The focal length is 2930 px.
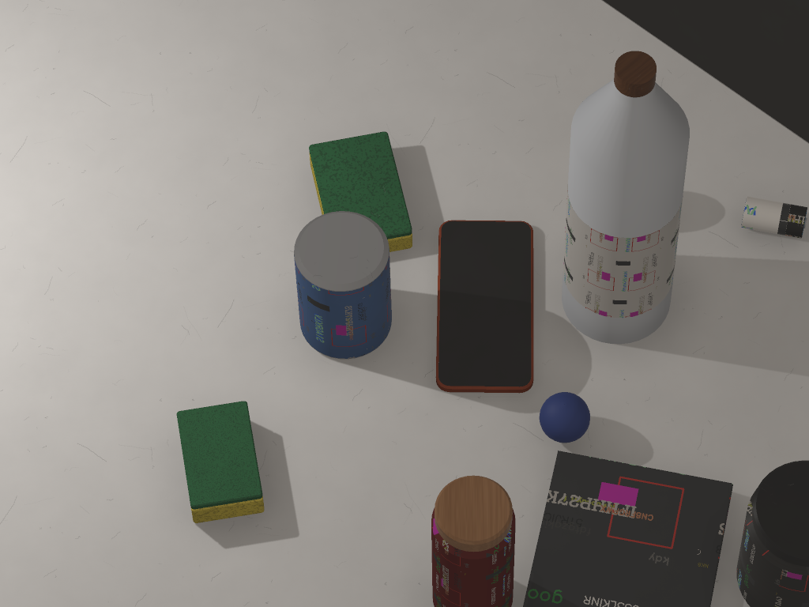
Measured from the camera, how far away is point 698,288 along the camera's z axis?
2.37 m

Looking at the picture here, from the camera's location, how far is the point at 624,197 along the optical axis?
2.17m

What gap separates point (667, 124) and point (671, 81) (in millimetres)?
350

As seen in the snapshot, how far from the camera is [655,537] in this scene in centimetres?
223.6

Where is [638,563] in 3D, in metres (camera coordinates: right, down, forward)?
(0.178, 0.198, 2.224)

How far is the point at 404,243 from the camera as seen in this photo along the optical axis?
2.38 m

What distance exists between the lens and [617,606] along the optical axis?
220.5 centimetres

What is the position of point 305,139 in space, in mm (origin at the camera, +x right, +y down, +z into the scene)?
(-83, -138, 2454)

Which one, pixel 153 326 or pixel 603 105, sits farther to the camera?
pixel 153 326

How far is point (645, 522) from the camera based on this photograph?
224.3 centimetres

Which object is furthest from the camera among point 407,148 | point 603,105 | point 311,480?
point 407,148

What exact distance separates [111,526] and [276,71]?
1.480 ft

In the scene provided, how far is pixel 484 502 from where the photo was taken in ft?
6.90

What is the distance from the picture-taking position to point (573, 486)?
226.0 centimetres

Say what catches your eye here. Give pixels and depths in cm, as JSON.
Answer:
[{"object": "ball", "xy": [564, 417], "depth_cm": 226.5}, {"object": "battery", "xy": [774, 217], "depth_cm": 237.7}]

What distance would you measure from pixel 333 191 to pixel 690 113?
0.31m

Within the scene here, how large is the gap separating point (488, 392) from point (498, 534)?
24.9 centimetres
